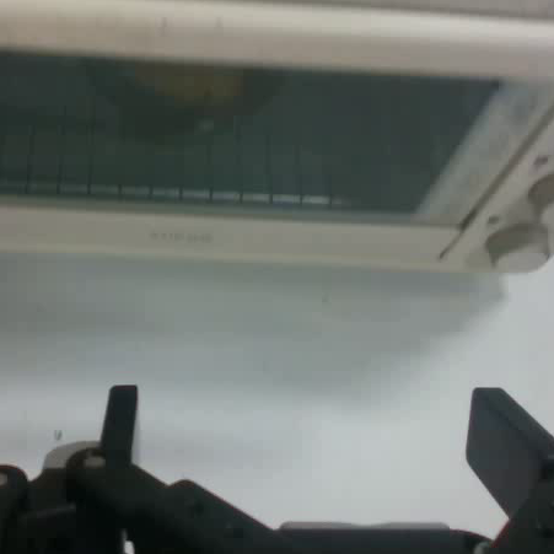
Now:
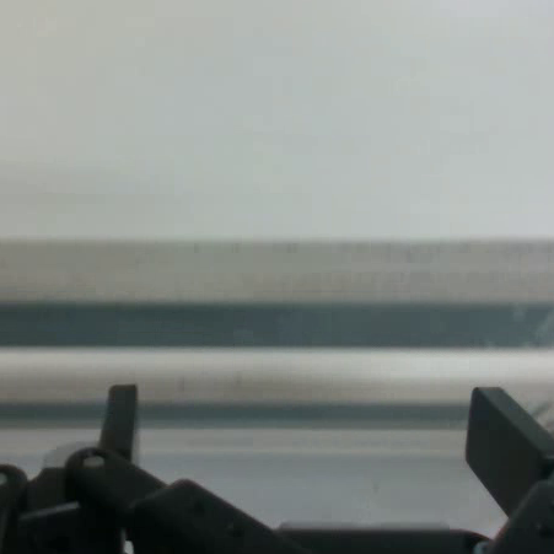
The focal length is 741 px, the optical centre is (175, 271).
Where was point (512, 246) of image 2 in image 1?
out of view
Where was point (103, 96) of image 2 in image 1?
out of view
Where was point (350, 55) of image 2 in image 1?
out of view
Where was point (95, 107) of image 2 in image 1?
out of view
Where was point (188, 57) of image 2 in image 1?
out of view
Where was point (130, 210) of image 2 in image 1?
out of view
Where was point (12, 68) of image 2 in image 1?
out of view
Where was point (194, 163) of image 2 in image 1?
out of view
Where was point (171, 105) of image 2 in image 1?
out of view
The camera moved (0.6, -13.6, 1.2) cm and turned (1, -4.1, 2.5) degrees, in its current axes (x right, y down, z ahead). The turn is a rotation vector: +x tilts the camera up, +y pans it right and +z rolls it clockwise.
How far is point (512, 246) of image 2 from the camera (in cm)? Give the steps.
Match in image 1: out of view, so can't triangulate
Depth ≈ 31.7 cm
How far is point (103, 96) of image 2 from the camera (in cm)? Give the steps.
Match in image 1: out of view, so can't triangulate
Depth ≈ 35.3 cm
